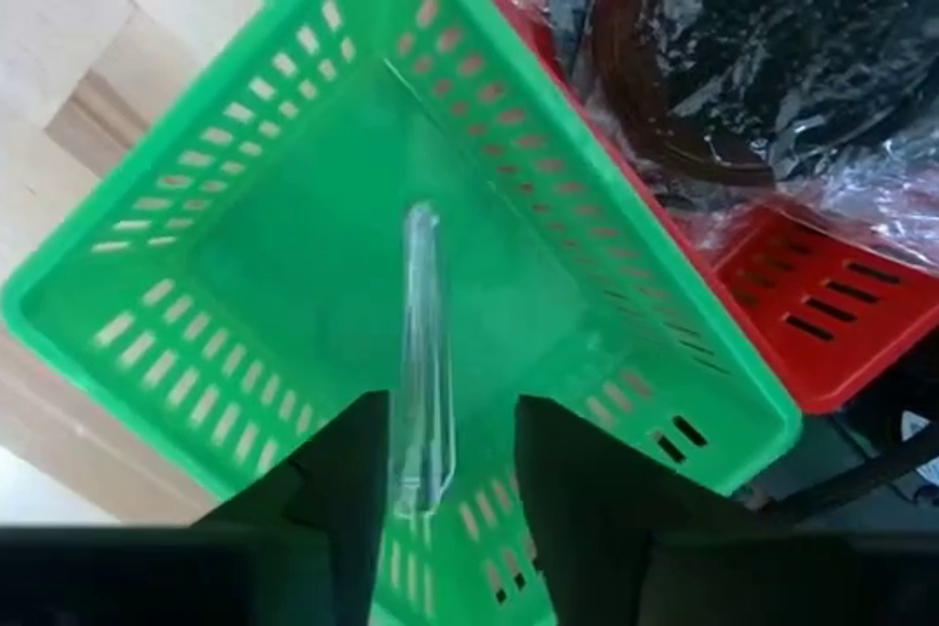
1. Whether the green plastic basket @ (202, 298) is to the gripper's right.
No.
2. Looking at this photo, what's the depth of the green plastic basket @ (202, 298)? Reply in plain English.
From where the picture was taken, the green plastic basket @ (202, 298) is about 16.8cm away.
